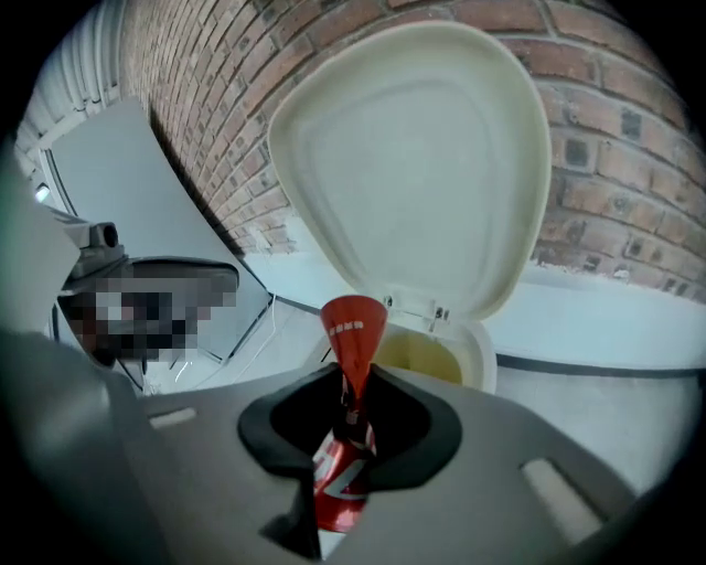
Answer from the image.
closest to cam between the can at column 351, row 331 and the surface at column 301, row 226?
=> the can at column 351, row 331
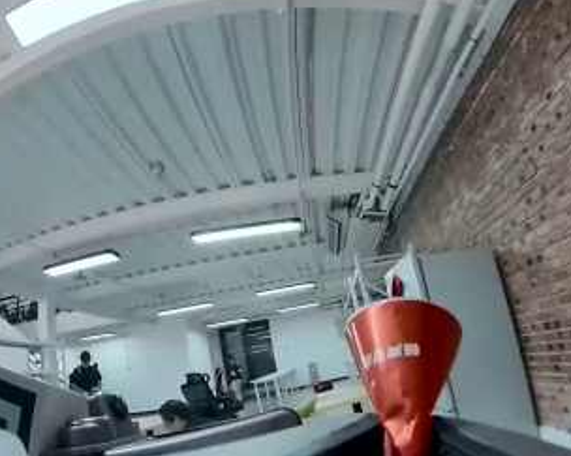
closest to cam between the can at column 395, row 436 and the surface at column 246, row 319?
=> the can at column 395, row 436
